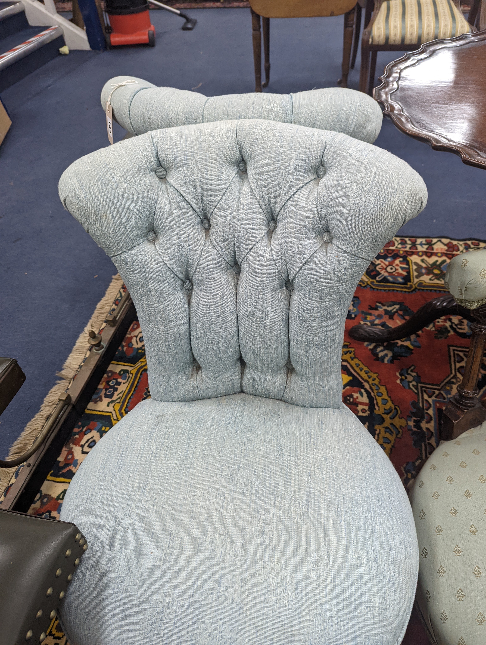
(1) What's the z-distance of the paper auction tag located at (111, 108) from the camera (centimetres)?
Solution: It's about 78.6 cm away.
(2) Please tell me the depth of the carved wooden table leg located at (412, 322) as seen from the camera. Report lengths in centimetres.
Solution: The depth is 115.0 cm.
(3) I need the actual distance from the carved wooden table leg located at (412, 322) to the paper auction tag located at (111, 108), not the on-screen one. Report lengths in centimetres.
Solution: 68.0 cm
